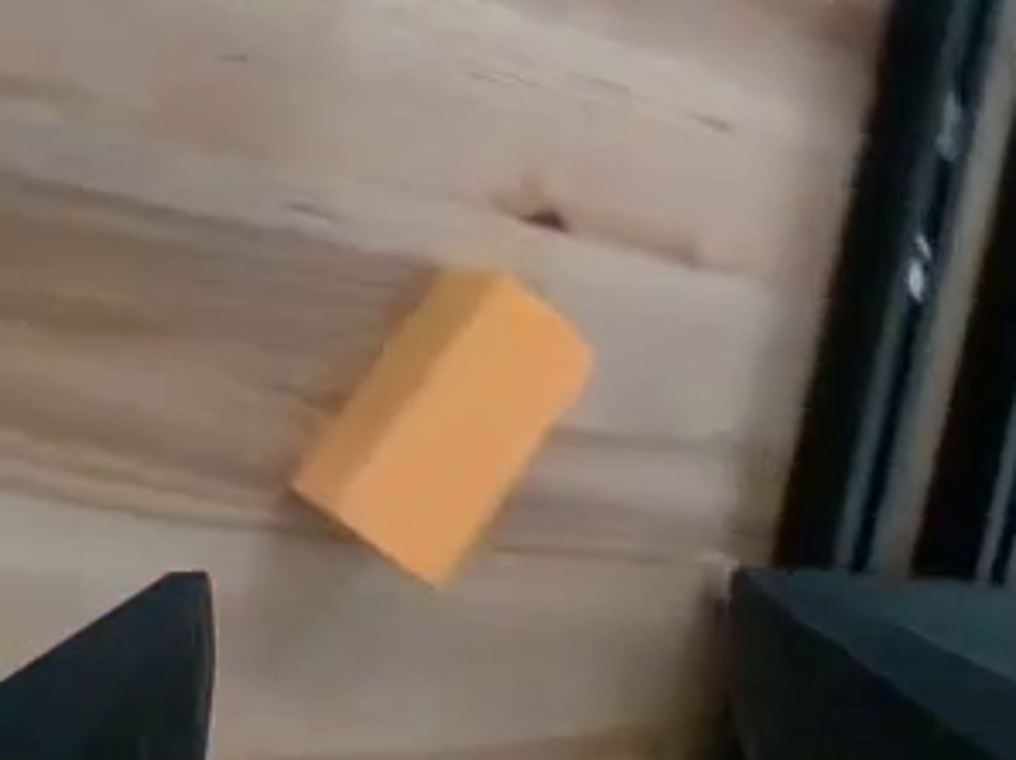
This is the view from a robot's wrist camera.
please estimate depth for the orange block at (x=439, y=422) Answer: 22.3 centimeters.
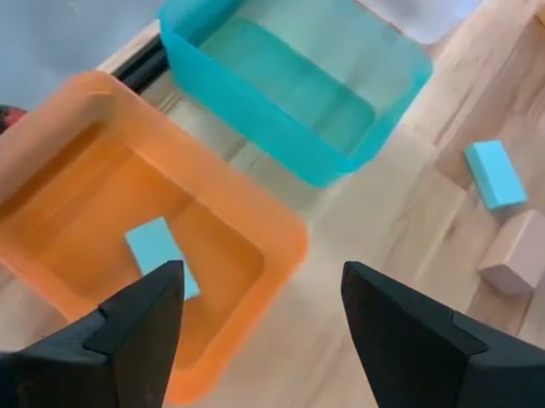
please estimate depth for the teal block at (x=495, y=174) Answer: 33.0 centimeters.
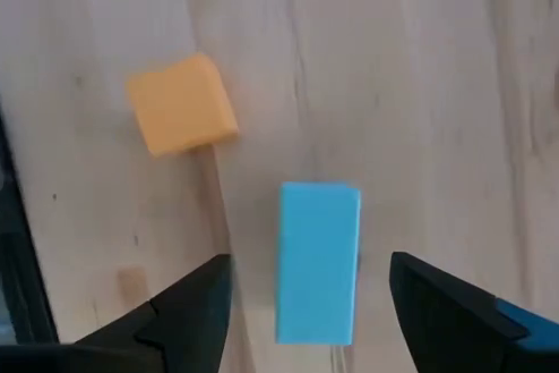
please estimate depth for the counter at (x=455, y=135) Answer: 15.6 centimeters.
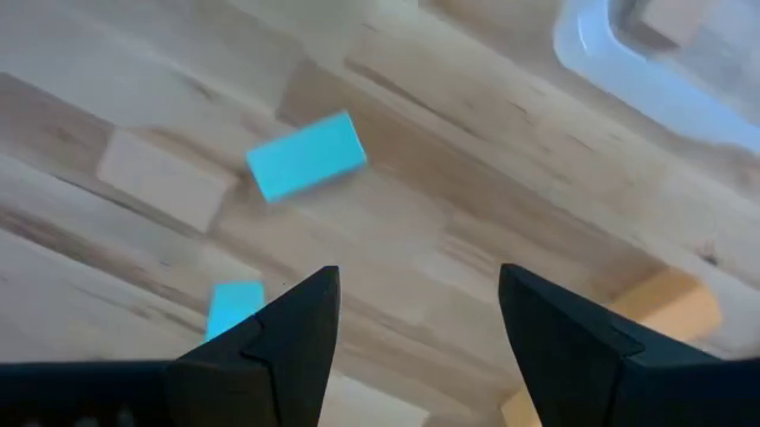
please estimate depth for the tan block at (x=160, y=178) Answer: 22.8 centimeters.
